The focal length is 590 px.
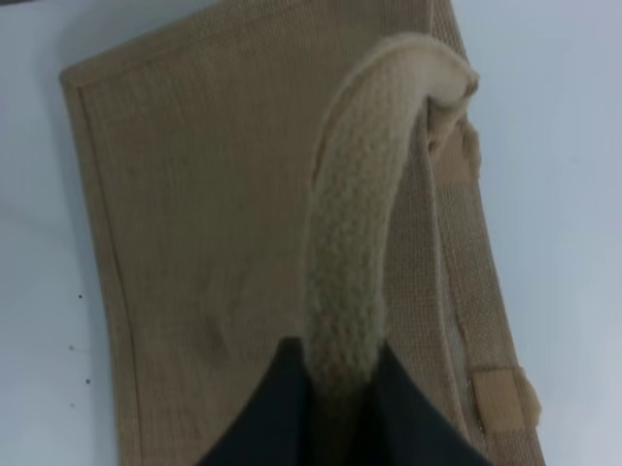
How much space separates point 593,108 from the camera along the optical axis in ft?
1.049

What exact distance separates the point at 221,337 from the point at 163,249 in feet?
0.210

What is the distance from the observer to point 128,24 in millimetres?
382

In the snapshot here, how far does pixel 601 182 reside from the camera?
31.9cm

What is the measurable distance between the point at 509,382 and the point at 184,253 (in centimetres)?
19.8

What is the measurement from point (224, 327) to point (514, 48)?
0.227 m

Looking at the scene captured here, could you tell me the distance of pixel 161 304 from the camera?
0.365 meters

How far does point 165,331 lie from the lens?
1.199 feet

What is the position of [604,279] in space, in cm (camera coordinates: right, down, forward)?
(15.6, 2.6, 31.8)

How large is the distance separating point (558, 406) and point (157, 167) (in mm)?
261

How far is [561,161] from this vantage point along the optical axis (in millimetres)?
320

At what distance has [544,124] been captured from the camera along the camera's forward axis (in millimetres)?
320

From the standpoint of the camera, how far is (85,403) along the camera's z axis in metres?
0.407

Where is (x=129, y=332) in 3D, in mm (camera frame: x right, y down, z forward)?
(-113, 64, 373)

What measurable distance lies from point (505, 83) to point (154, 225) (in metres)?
0.219

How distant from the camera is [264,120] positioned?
0.340 meters

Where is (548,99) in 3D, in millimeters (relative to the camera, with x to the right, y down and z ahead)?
(128, -70, 321)

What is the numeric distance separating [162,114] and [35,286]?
0.151m
